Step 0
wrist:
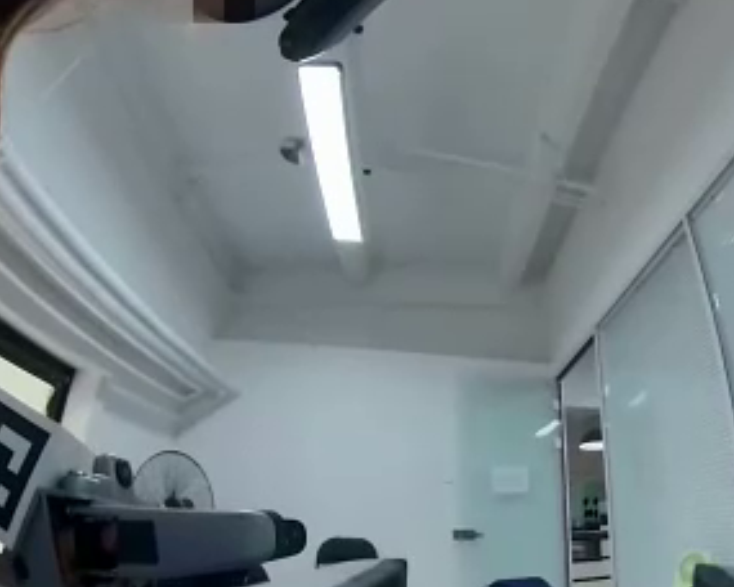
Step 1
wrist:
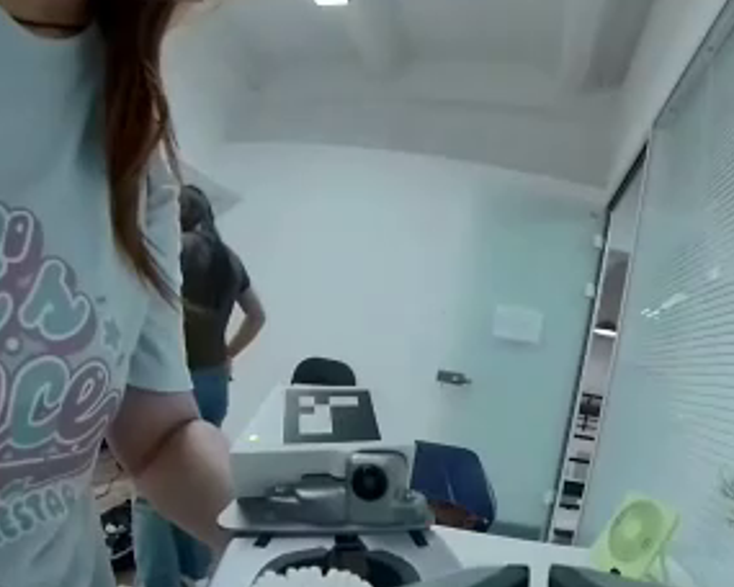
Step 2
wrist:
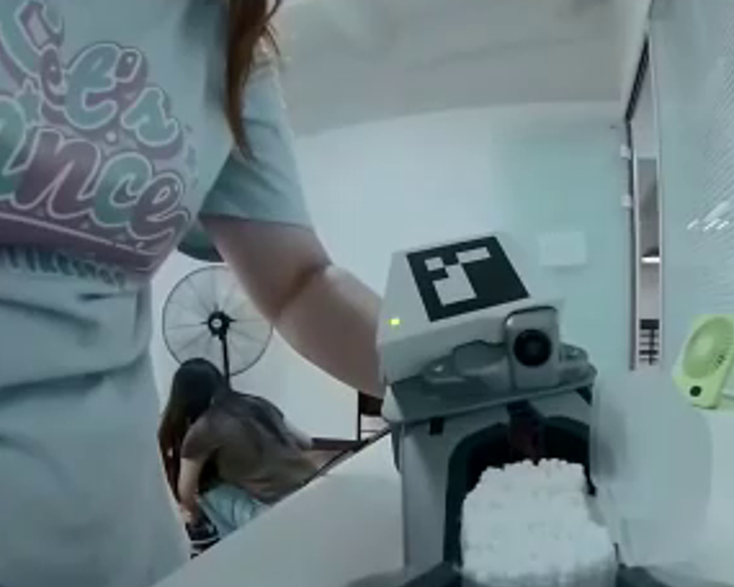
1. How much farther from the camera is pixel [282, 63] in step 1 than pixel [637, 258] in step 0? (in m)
1.62 m
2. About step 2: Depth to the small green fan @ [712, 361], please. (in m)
approximately 0.42 m
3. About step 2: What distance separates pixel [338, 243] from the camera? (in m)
approximately 2.92 m
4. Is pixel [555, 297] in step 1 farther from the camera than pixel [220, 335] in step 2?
nope
